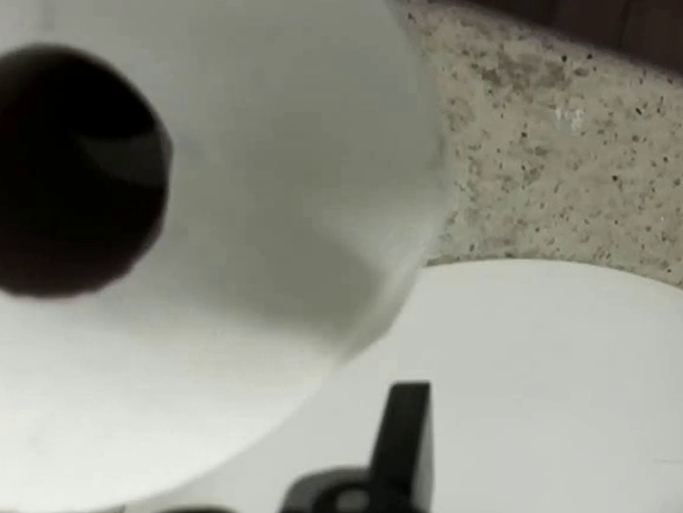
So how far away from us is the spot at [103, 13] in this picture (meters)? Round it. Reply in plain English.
The z-distance from the camera to the spot at [103, 13] is 0.16 meters.
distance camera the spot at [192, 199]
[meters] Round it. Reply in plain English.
In camera coordinates, the spot at [192, 199] has a depth of 0.17 meters.
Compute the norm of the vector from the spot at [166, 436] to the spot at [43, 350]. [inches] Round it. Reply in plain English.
The Euclidean distance from the spot at [166, 436] to the spot at [43, 350] measures 1 inch.
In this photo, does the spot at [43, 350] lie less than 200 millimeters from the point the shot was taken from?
yes
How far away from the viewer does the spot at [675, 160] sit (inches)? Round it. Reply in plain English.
Measured from the camera, the spot at [675, 160] is 16 inches away.
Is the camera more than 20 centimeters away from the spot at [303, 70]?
no
